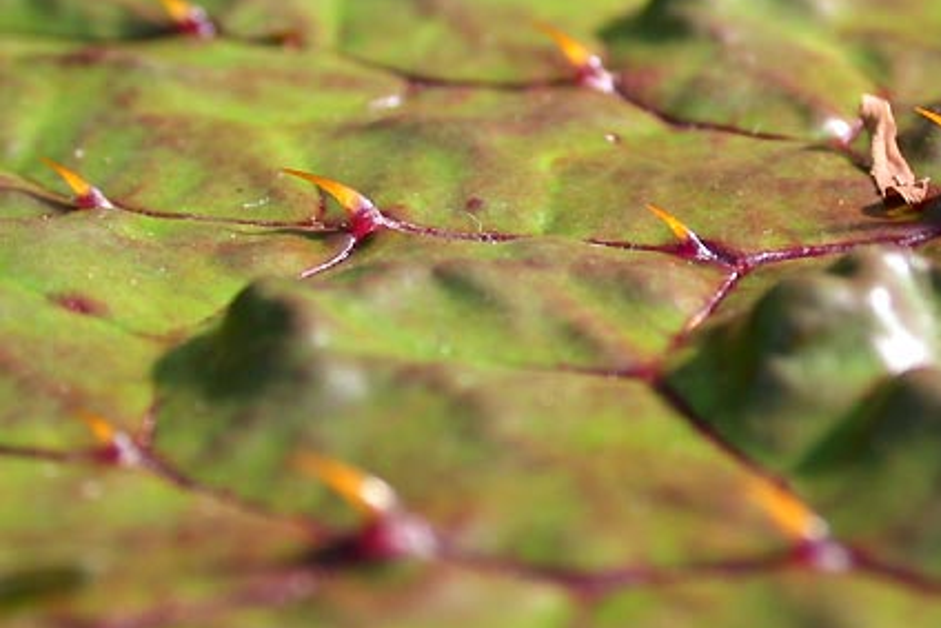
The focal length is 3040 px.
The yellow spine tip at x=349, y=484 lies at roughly 27.6 centimetres from the camera.
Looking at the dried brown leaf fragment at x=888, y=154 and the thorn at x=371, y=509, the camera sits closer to the thorn.
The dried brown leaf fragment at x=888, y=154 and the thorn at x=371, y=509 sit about 9.5 centimetres from each other.
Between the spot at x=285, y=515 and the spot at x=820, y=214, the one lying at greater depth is the spot at x=820, y=214.
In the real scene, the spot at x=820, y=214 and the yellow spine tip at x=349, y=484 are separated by 8.5 centimetres, point to point.
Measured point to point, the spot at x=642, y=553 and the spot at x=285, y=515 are 3.5 centimetres apart.
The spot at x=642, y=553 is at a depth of 27.8 centimetres.
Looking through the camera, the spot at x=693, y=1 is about 39.2 centimetres away.
